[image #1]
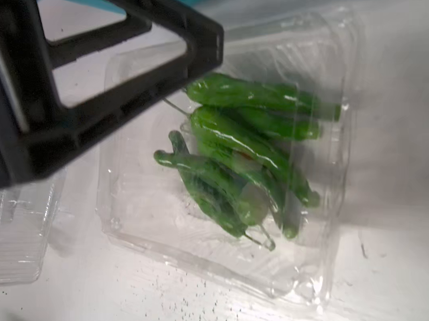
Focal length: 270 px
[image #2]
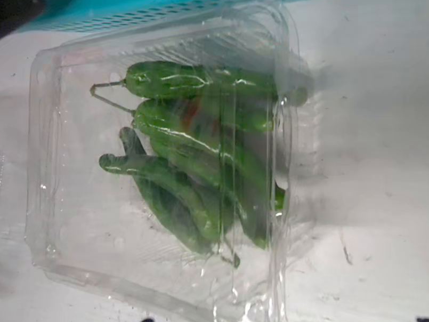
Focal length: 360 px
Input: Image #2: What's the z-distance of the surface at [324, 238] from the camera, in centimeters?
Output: 19 cm
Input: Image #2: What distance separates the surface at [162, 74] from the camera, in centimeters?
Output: 19 cm
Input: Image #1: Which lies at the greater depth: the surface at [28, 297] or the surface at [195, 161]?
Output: the surface at [28, 297]
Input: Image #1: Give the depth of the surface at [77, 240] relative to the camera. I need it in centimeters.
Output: 35 cm
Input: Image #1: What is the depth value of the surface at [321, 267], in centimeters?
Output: 17 cm
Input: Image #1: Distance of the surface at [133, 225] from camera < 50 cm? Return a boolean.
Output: true
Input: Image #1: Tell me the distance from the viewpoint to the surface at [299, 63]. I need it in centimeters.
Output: 19 cm
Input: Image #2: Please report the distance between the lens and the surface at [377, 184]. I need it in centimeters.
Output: 17 cm
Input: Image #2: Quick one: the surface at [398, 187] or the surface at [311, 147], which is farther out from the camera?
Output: the surface at [311, 147]
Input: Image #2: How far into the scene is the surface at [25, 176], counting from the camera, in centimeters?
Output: 38 cm
